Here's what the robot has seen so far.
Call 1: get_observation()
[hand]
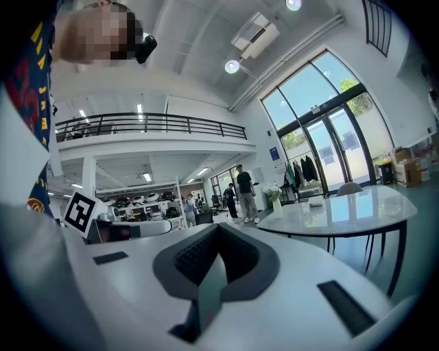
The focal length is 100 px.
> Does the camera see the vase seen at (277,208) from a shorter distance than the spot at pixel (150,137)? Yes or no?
yes
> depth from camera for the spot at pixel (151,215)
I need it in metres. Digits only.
2.07
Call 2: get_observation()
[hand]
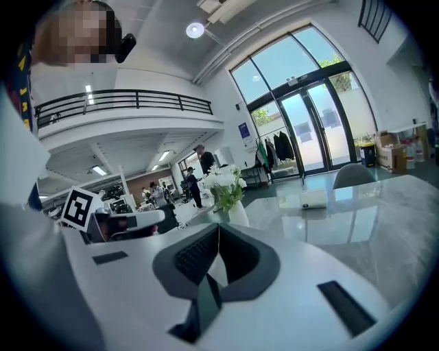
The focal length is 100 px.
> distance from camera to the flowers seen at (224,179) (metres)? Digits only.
0.38
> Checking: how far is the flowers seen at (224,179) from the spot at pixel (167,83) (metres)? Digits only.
4.40
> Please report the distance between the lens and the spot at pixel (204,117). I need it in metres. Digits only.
3.12
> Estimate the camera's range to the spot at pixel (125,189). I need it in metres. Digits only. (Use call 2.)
1.56
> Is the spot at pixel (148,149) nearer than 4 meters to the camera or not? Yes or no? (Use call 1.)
yes
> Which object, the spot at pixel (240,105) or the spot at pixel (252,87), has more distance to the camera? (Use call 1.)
spot at pixel (240,105)
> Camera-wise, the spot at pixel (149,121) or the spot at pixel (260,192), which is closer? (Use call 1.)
spot at pixel (149,121)
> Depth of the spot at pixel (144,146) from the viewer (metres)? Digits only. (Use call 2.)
3.20
